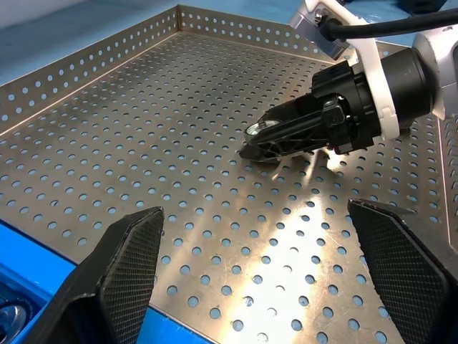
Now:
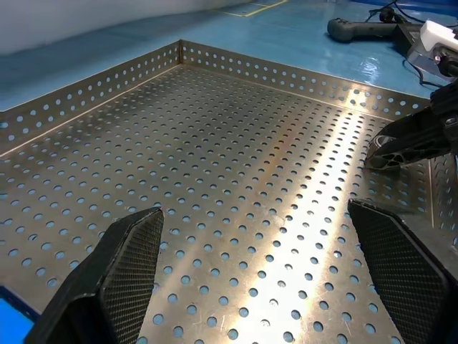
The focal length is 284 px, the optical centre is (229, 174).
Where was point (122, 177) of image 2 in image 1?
[123, 153]
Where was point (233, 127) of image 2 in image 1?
[234, 96]
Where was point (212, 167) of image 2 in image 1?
[215, 138]
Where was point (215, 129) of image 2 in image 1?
[216, 99]
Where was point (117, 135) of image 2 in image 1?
[114, 110]
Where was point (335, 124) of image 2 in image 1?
hidden
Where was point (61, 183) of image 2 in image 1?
[62, 162]
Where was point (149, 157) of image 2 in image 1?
[150, 131]
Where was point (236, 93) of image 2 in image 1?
[235, 61]
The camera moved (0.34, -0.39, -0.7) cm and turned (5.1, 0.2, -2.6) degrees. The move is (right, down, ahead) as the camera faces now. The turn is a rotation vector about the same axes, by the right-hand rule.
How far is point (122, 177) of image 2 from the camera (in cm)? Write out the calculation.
In image 1: (123, 153)
Lens distortion: small
Corrected for the turn = (123, 153) rotated by (-5.1, -0.2, 2.6) degrees = (123, 174)
Disparity in y = 174 - 177 = -3 px, too small to triangulate
Estimated depth: about 28.2 cm
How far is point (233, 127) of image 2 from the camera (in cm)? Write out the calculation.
In image 1: (234, 96)
Lens distortion: small
Corrected for the turn = (234, 96) rotated by (-5.1, -0.2, 2.6) degrees = (236, 123)
Disparity in y = 123 - 127 = -4 px, too small to triangulate
Estimated depth: about 36.7 cm
